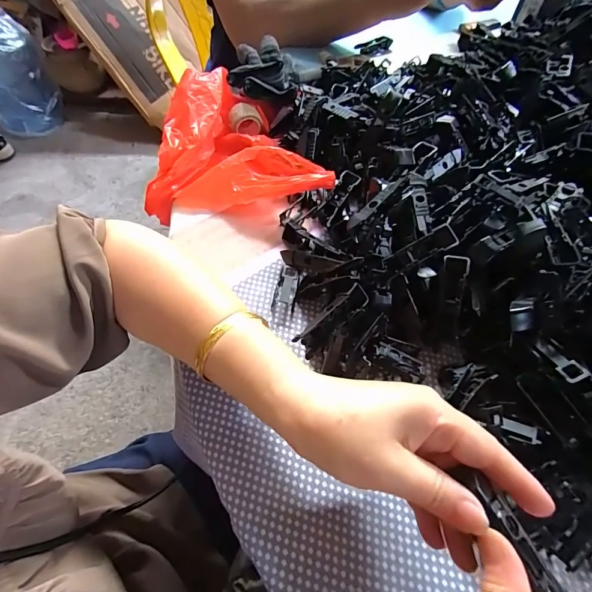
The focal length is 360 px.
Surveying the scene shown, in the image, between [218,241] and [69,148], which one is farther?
[69,148]

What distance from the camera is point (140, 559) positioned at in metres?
0.35

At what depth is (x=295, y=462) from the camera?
24.6 centimetres

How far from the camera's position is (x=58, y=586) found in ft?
0.66

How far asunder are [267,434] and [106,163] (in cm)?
194.8

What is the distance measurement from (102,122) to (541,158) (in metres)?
2.21

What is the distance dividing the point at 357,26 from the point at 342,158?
32.5cm

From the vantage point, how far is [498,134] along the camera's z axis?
372mm

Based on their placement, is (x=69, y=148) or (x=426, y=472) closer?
(x=426, y=472)

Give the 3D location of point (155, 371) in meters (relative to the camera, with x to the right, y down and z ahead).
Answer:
(-0.438, 0.235, 1.113)

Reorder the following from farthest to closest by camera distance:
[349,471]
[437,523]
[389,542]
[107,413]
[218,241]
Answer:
[107,413] > [218,241] > [389,542] > [437,523] > [349,471]

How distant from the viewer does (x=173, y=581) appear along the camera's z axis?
37.3cm

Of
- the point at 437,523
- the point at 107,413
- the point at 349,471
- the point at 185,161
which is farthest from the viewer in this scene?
the point at 107,413

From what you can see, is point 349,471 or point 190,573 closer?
point 349,471

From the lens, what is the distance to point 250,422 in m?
0.26

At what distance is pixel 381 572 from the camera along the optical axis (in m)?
0.22

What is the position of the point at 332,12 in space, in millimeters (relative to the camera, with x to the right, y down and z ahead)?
(55, -435, 551)

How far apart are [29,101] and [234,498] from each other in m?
2.23

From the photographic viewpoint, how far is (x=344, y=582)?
0.21 m

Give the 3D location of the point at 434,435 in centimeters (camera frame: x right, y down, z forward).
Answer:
(6.8, 6.9, 18.1)

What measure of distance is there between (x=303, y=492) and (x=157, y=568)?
0.24m

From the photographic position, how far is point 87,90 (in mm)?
1989

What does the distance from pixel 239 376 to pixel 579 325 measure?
230 mm
